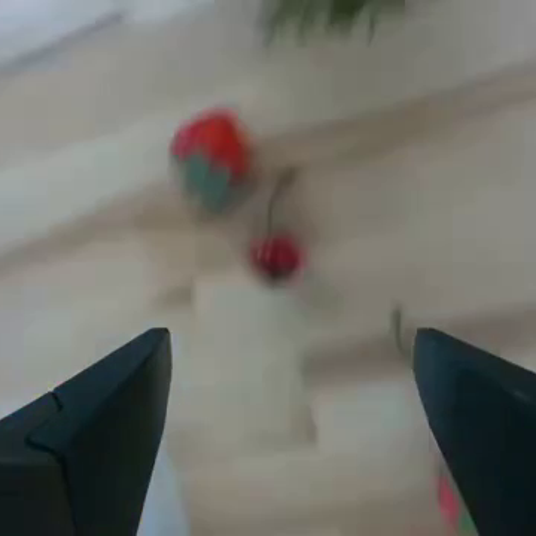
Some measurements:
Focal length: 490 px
the red cherry near x=277, y=252 along-axis offset from the gripper tips - 0.125 m
sideways alignment to the red cherry near x=277, y=252 - left 0.002 m
